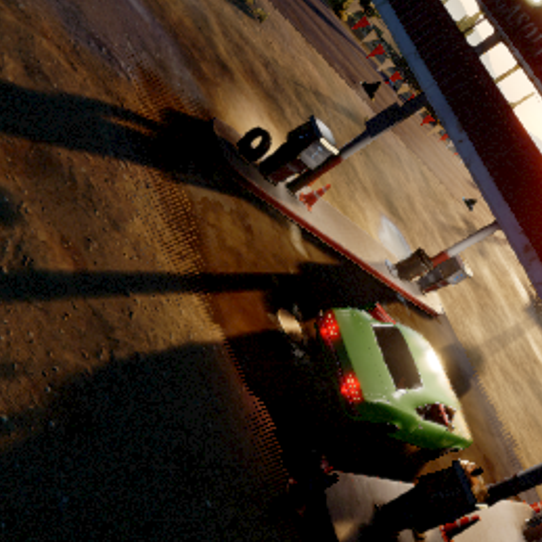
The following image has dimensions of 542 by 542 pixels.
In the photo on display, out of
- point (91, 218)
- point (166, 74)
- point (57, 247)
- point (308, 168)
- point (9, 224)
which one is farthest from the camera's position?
point (308, 168)

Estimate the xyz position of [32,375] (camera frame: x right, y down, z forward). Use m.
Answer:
(-2.23, 0.97, 6.36)

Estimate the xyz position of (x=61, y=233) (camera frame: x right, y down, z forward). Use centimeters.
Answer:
(-240, -45, 776)

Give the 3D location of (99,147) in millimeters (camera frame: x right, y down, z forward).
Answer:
(-2388, -1745, 9397)

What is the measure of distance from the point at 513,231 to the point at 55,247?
5.14m

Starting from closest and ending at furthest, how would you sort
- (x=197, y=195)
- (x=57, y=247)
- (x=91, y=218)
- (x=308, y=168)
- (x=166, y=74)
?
(x=57, y=247), (x=91, y=218), (x=197, y=195), (x=166, y=74), (x=308, y=168)

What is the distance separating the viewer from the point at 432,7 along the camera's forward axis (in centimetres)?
906

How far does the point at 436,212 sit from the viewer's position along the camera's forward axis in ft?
95.5

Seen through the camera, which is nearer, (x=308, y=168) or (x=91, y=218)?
(x=91, y=218)

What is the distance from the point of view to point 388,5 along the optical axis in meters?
9.65

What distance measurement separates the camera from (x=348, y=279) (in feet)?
51.0

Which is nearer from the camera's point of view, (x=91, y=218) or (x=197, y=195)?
(x=91, y=218)

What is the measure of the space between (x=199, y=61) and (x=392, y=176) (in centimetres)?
1241

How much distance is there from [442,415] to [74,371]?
8056 millimetres

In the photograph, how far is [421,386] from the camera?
1115 centimetres

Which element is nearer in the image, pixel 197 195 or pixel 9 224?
pixel 9 224

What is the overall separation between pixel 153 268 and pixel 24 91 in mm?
2810

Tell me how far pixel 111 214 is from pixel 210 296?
1.96 m

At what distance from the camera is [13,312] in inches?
258

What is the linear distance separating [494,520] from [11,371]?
1196 cm

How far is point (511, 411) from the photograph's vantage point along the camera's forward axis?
893 inches

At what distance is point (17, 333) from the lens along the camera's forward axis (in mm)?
6478

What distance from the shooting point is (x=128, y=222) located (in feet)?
29.5
